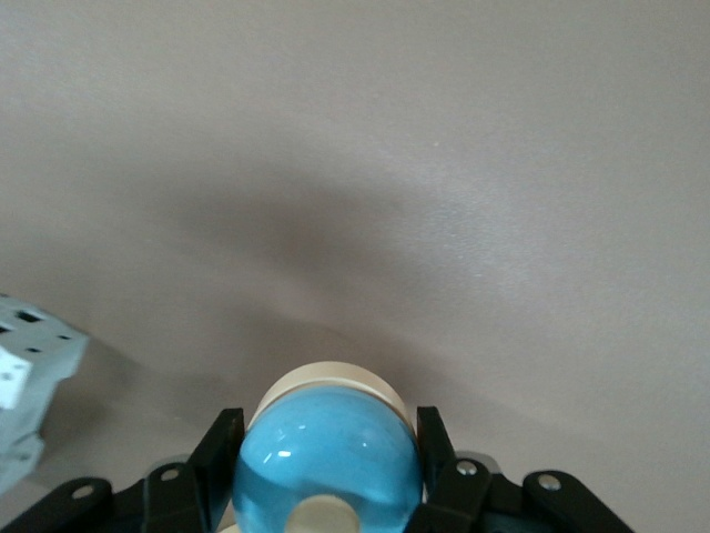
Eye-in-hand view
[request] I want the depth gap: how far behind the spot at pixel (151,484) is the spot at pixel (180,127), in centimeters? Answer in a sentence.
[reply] The distance from the camera to the spot at pixel (180,127) exceeds that to the spot at pixel (151,484) by 7.2cm.
